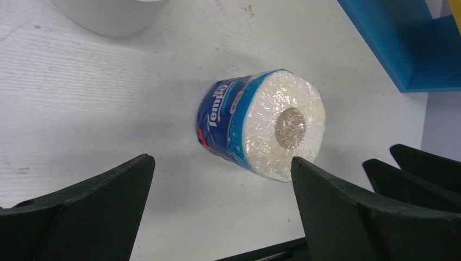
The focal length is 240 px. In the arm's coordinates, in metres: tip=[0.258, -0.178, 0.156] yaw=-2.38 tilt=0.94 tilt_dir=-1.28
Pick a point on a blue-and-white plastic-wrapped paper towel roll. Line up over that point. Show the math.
Blue-and-white plastic-wrapped paper towel roll: pixel (261, 115)
Where the gripper would land: (159, 138)
Error right in the picture ≈ 0.060 m
Error up in the picture ≈ 0.028 m
Picture right, in the arm's axes = (cos(yaw), sin(yaw)) = (cos(-2.38), sin(-2.38)) = (-0.724, -0.690)
Picture up, in the arm's axes = (-sin(yaw), cos(yaw)) = (0.690, -0.724)
Move = error right × picture right + error up × picture up = 0.060 × (-0.724, -0.690) + 0.028 × (0.690, -0.724) = (-0.024, -0.062) m
Goal = tip + move = (0.258, -0.178) + (-0.024, -0.062) = (0.234, -0.240) m
Distance to move = √((-0.024)² + (-0.062)²) = 0.066 m
Lined up before the move (within 0.02 m)? 0.066 ≥ 0.02, so no
